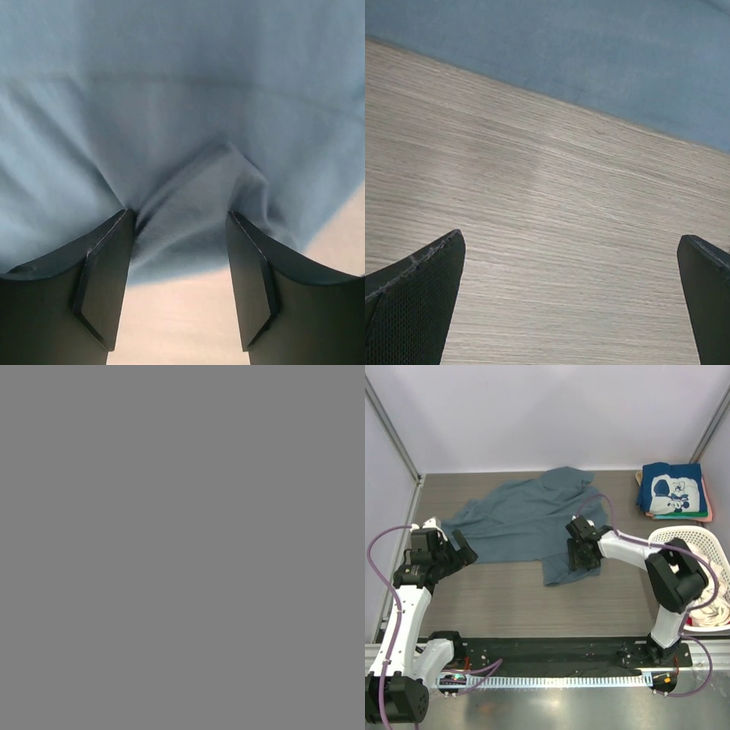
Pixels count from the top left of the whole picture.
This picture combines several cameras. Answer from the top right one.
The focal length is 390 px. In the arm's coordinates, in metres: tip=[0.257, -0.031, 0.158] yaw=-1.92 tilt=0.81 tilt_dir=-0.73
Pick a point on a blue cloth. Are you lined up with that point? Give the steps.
Blue cloth: pixel (661, 40)
Spot straight below the gripper: (502, 190)
Offset right in the image ≈ 0.129 m
Offset up in the image ≈ 0.116 m
Image right, in the arm's axes = (cos(yaw), sin(yaw)) = (cos(-1.92), sin(-1.92)) = (-0.342, -0.940)
Image up, in the arm's axes = (-sin(yaw), cos(yaw)) = (0.940, -0.342)
Move = offset right × image right + offset up × image up = 0.129 × (-0.342, -0.940) + 0.116 × (0.940, -0.342) = (0.065, -0.161) m
Target = tip + move = (0.257, -0.031) + (0.065, -0.161) = (0.322, -0.192) m
Length of the move = √(0.065² + (-0.161)²) = 0.174 m
Lined up (within 0.02 m)? 0.174 ≥ 0.02, so no
